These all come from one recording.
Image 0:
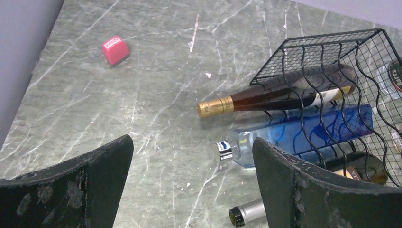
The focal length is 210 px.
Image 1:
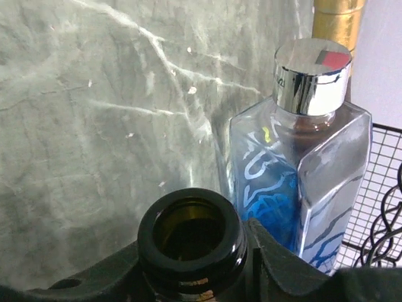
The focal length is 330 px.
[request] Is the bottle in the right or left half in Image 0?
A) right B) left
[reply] A)
